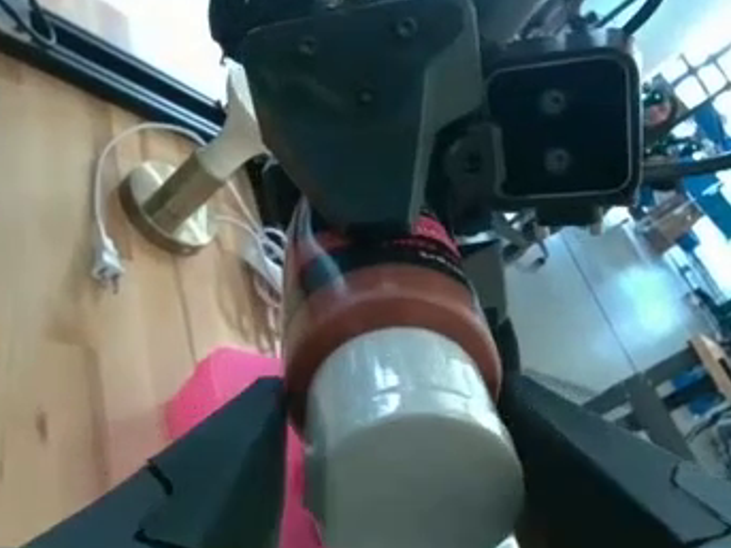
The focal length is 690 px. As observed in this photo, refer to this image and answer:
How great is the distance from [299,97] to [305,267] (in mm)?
62

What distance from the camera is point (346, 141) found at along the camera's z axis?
150mm

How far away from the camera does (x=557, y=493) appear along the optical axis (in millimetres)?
88

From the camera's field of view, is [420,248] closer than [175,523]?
No

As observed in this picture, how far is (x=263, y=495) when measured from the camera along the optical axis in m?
0.083

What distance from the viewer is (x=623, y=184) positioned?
0.219 meters

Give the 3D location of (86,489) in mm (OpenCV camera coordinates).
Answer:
(-181, 140, 438)

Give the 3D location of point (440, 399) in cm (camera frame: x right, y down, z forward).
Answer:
(0.9, 1.5, 8.3)

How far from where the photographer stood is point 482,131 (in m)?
0.208

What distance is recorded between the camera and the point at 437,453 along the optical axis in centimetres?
8.2

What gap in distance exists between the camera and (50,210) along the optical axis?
55.4cm

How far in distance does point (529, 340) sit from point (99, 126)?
3.346 meters

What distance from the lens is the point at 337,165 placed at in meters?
0.143

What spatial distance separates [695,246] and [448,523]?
19.081ft

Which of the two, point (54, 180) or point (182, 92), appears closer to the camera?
point (54, 180)

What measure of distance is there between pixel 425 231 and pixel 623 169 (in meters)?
0.113

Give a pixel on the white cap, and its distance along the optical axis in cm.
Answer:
(397,450), 8.1 cm

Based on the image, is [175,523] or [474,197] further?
[474,197]
